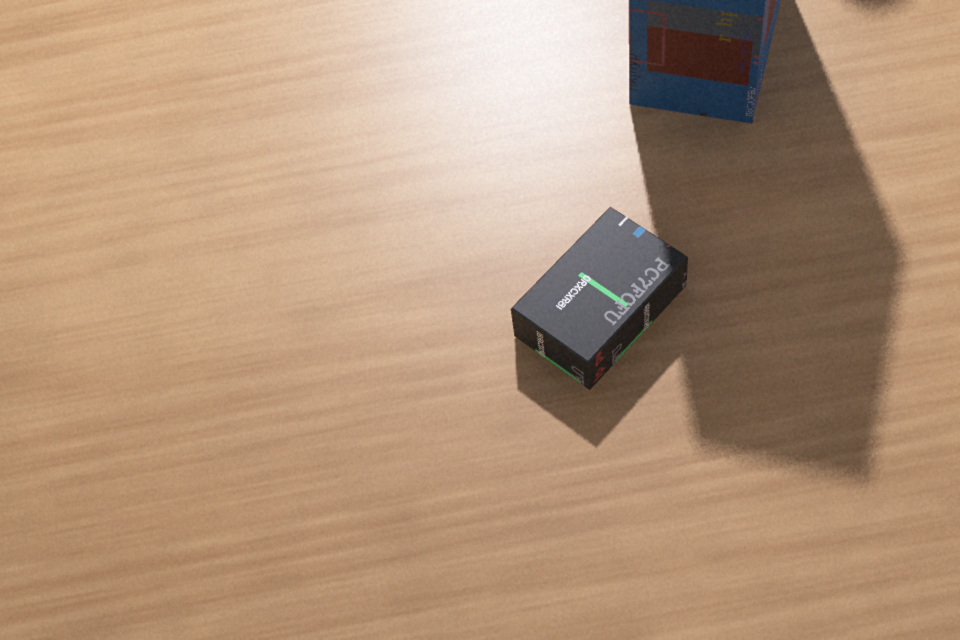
> I'm curious how wide the box at (599,297) is.
(A) 0.3 in
(B) 1.1 in
(C) 2.0 in
(D) 0.6 in
(C)
> In the real world, how long is the box at (599,297)?
(A) 11.9 in
(B) 6.0 in
(C) 23.7 in
(D) 3.0 in
(D)
